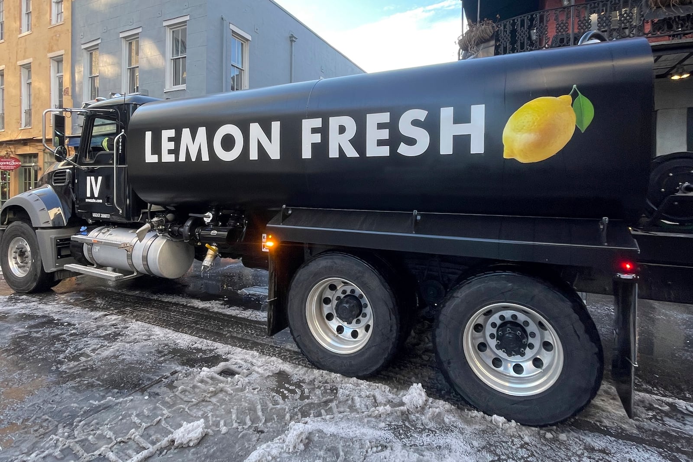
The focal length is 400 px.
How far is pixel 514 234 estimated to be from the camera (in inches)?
113

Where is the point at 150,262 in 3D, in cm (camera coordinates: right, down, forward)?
(-264, 42, 534)

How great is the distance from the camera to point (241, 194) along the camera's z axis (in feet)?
13.5

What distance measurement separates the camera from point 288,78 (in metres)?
17.0

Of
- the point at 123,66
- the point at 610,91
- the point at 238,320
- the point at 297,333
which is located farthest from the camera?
the point at 123,66

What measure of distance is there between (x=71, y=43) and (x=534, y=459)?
20736mm

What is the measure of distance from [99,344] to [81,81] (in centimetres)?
1602

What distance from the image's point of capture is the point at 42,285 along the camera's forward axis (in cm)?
631

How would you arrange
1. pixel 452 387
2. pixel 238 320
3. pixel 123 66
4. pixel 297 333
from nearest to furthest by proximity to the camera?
pixel 452 387
pixel 297 333
pixel 238 320
pixel 123 66

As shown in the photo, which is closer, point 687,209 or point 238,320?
point 687,209

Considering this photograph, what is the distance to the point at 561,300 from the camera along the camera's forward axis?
272cm

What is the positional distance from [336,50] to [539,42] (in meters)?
14.8

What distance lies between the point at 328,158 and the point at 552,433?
2.72m

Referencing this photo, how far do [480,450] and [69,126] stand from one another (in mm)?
19939

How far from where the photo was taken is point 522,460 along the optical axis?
8.30 ft

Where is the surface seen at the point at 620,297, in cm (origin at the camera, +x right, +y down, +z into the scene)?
(189, 46, 273)

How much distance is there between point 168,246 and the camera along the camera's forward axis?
5379 millimetres

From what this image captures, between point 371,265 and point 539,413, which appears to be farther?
point 371,265

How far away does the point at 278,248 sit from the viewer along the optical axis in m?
3.90

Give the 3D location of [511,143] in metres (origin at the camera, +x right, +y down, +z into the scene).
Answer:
(1.20, -0.63, 2.87)

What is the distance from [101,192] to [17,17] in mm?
19988

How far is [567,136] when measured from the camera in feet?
8.96

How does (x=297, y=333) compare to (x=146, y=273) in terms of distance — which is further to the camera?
(x=146, y=273)
